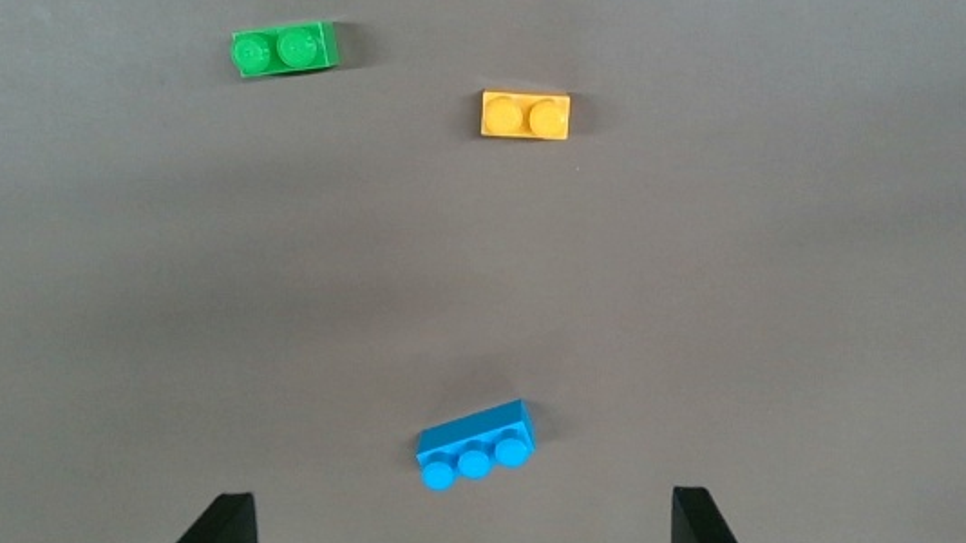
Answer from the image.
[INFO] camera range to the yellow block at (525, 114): 19.8 in
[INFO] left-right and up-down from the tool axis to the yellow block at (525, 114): 0.8 in right, 4.7 in up
